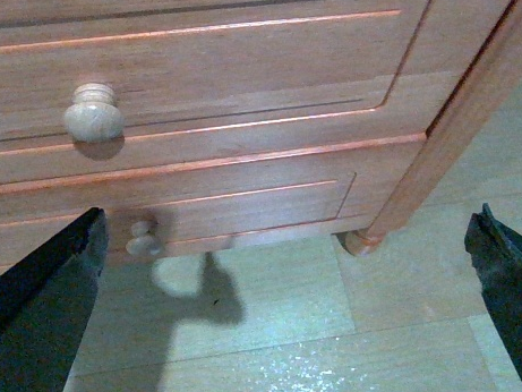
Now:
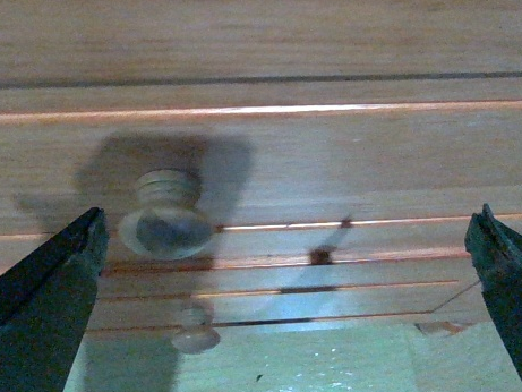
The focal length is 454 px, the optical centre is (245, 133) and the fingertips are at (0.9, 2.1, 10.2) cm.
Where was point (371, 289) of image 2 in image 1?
[273, 192]
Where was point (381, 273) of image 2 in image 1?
[272, 174]
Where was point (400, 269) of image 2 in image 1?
[284, 168]
